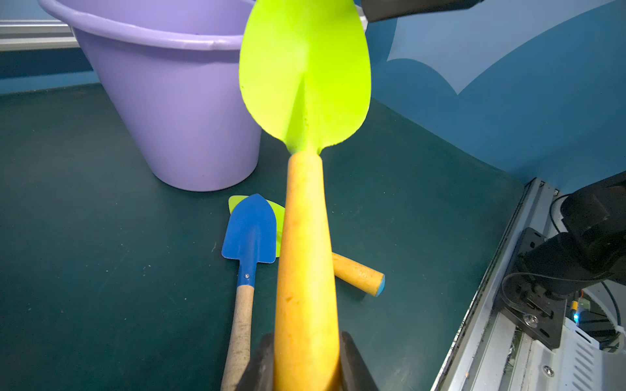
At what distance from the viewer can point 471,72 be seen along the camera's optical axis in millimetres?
470

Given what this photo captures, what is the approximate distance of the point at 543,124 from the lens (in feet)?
1.422

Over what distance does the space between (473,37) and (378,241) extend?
0.462 metres

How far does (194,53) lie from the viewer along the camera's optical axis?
0.574 ft

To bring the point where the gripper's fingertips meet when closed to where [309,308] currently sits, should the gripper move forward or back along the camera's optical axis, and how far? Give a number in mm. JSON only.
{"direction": "back", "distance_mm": 20}

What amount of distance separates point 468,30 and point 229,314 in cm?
63.8

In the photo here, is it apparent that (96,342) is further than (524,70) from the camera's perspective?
No

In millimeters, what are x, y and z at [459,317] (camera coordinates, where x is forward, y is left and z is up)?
(258, -177, -121)

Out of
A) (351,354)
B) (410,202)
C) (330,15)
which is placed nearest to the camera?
(351,354)

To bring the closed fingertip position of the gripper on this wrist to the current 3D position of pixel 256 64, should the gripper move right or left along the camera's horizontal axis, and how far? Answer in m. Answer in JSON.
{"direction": "left", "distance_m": 0.031}

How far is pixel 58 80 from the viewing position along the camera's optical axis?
388 mm

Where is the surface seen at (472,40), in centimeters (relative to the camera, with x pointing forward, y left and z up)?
(44.8, -33.4, 32.2)

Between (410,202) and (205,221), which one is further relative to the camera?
(410,202)

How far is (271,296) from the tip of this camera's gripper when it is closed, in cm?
14.5

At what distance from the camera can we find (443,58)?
492 millimetres

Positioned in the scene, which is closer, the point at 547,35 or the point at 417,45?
the point at 547,35

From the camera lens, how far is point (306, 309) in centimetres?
7.5

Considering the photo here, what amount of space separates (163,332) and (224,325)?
0.168 ft

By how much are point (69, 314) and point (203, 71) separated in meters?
0.230

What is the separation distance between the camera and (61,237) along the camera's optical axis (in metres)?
0.229

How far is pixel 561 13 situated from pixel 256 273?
2.047 feet

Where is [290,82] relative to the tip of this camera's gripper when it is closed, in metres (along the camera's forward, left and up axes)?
(0.034, 0.012, 0.120)

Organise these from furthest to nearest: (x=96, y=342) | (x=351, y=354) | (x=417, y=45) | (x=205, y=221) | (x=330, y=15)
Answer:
(x=417, y=45), (x=205, y=221), (x=96, y=342), (x=330, y=15), (x=351, y=354)

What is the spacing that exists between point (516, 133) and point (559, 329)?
37.3 centimetres

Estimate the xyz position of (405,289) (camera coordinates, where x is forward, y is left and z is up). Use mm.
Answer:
(265, -116, -93)

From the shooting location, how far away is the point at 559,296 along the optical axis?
0.914 feet

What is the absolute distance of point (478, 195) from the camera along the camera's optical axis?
0.408 metres
